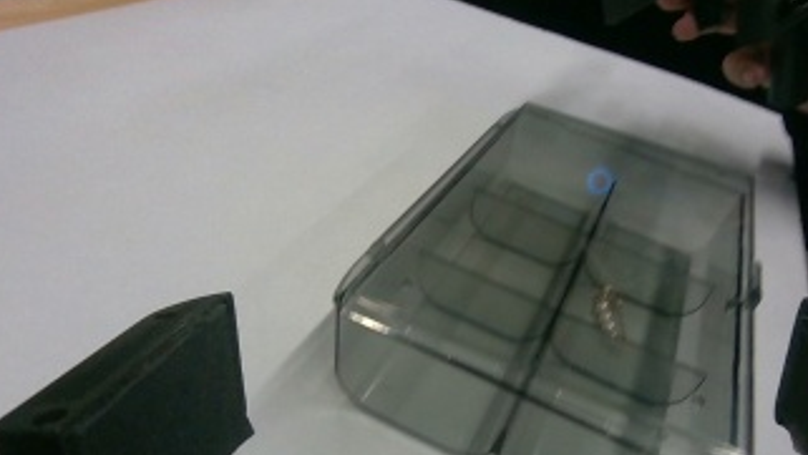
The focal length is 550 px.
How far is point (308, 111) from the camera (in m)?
0.34
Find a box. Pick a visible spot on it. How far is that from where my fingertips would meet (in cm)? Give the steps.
Where the fingertips would meet: at (504, 330), depth ≈ 11.4 cm
Box: at (512, 250), depth ≈ 27.4 cm
Forward = object depth − fingertip depth = 27.4 − 11.4 = 16.0 cm
Right of the fingertips ≈ 1.7 cm
Down from the fingertips ≈ -3.0 cm
Total distance = √(forward² + right² + down²) = √(16.0² + 1.7² + (-3.0)²) = 16.4 cm
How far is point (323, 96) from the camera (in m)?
0.36
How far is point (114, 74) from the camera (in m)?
0.33
